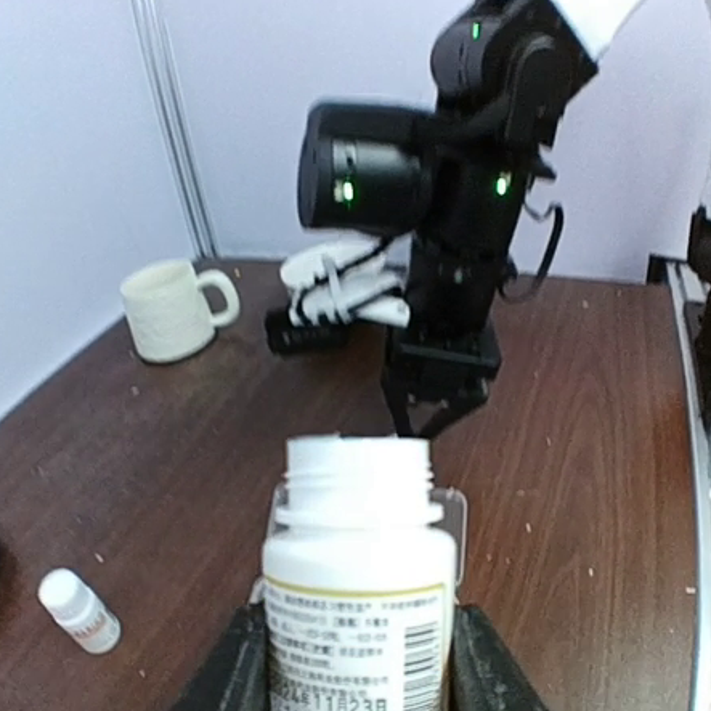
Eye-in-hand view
How far ahead, along the approach direction, is the small white bottle at (x=69, y=601) from the gripper fingers in cm? No need to be exact.
The approach-axis offset between the TCP and the small white bottle at (x=69, y=601) is 12 centimetres.
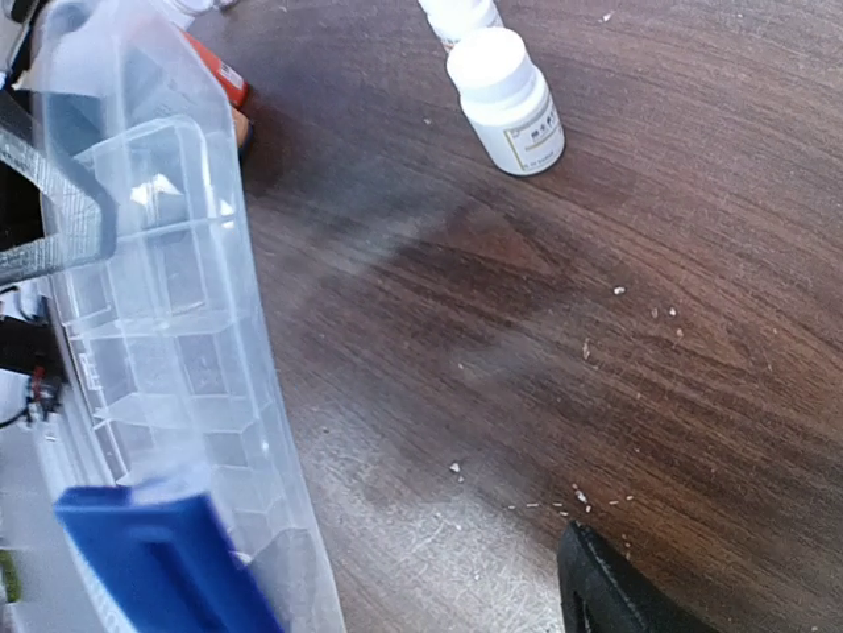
How far ahead, along the approach direction, is the cap at (x=490, y=65) from the gripper fingers in cm? No need to be exact.
The approach-axis offset between the TCP and the cap at (x=490, y=65) is 9 centimetres.
